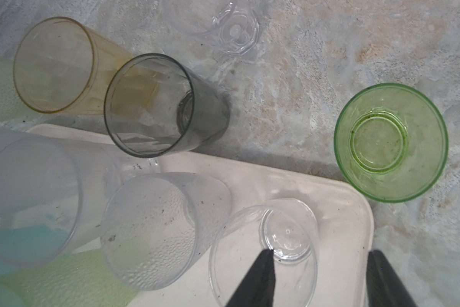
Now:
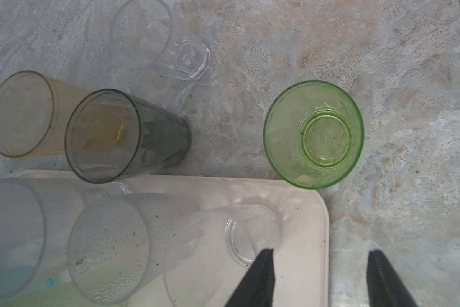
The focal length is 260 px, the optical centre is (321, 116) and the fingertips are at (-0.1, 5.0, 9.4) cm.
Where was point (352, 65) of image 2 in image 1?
[414, 67]
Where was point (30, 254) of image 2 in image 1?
[46, 217]
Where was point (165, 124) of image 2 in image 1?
[213, 102]
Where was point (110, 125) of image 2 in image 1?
[148, 91]
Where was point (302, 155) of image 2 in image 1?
[351, 156]
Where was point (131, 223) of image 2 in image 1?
[160, 200]
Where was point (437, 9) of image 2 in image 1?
out of view
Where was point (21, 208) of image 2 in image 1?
[53, 172]
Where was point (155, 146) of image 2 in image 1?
[200, 124]
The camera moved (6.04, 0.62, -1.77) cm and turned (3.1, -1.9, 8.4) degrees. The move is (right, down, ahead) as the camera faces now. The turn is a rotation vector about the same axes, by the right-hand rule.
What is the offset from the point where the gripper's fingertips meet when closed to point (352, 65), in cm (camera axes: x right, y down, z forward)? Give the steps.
Same point in image 1: (414, 67)
Lens distortion: small
Corrected for the turn = (414, 67) rotated by (-3.1, 1.9, -8.4) degrees = (416, 67)
Disparity in x = 416 - 352 = 64 px
Pixels from centre = 416 - 321 = 95 px
Depth = (focal length * move right - pixels from centre * move ahead) / disparity = (260 * 6.04 - 95 * (-1.77)) / 64 = (1570.4 - (-168.15)) / 64 = 1738.55 / 64 = 27.2 cm
Right of the camera: about 3.2 cm
Down from the camera: about -5.1 cm
From the fingertips = (right, down, depth) - fingertips = (3.2, -5.1, 27.2) - (-0.1, 5.0, 9.4) = (3.3, -10.1, 17.8) cm
Is that point where the fingertips would close? no
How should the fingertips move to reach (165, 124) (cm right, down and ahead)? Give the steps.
Same point in image 1: (213, 102)
Lens distortion: small
Corrected for the turn = (213, 102) rotated by (-3.1, 1.9, -8.4) degrees = (223, 131)
Disparity in x = 223 - 165 = 58 px
Pixels from centre = 223 - 321 = -98 px
Depth = (focal length * move right - pixels from centre * move ahead) / disparity = (260 * 6.04 - (-98) * (-1.77)) / 58 = (1570.4 - 173.46) / 58 = 1396.94 / 58 = 24.1 cm
Right of the camera = (x - centre x) * depth / focal length = (165 - 321) * 24.1 / 260 = -14.5 cm
Down from the camera = (y - centre y) * depth / focal length = (124 - 116) * 24.1 / 260 = 0.7 cm
From the fingertips = (right, down, depth) - fingertips = (-14.5, 0.7, 24.1) - (-0.1, 5.0, 9.4) = (-14.4, -4.3, 14.7) cm
Is that point where the fingertips would close? no
